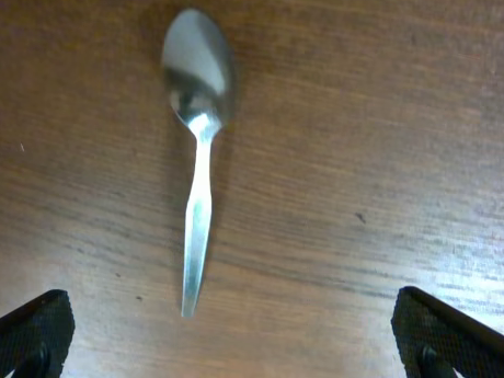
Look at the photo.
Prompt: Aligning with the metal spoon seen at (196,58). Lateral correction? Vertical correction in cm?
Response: Go 1.3cm left and 5.6cm up.

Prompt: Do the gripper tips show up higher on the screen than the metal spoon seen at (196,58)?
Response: No.

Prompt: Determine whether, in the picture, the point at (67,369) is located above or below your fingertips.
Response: The point at (67,369) appears below the fingertips in the picture.

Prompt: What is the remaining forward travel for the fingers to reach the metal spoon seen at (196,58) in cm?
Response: Close to 6.4cm.

